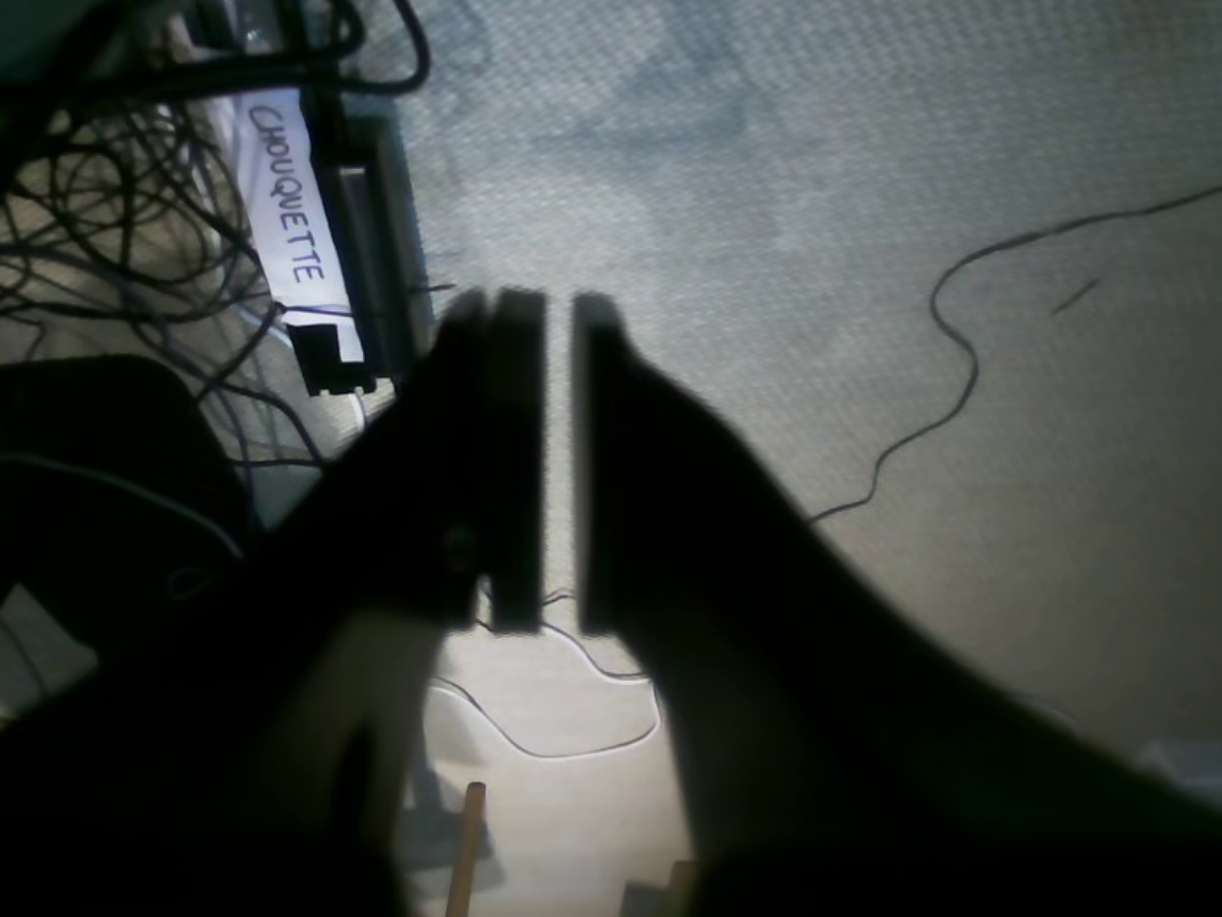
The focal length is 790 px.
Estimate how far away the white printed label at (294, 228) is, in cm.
61.1
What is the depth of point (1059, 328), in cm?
70.1
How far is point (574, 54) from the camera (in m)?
0.554
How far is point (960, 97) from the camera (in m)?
0.576
